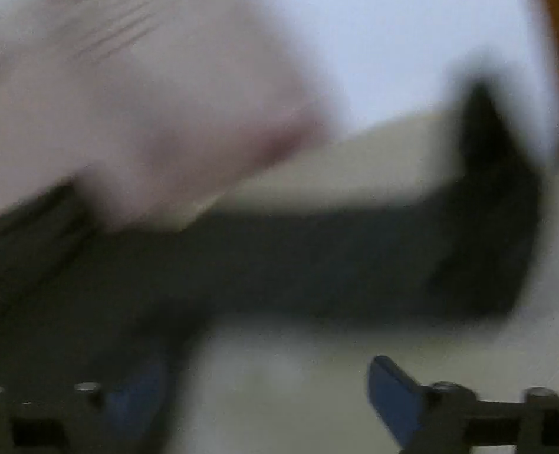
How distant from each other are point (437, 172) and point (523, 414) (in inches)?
15.71

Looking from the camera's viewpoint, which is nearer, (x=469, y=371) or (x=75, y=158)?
(x=469, y=371)

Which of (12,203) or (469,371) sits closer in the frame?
(469,371)

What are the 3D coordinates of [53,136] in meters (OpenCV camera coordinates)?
(-0.280, -0.118, 0.491)

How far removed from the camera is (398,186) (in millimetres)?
444

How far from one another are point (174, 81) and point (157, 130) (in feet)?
0.209

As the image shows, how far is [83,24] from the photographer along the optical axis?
44.4 centimetres

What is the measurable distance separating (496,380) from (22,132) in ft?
1.847

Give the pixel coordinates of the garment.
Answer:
[331, 266]

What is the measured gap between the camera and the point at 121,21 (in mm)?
451

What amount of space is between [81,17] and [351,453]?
51.6cm

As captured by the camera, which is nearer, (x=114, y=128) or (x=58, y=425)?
(x=58, y=425)

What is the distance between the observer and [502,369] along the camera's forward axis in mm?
227

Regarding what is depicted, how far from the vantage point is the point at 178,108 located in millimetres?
503

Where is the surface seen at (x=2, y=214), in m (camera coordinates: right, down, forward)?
(-0.375, -0.024, 0.511)

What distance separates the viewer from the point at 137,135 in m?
0.507

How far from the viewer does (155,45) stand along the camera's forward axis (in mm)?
471

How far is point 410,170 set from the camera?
46.1cm
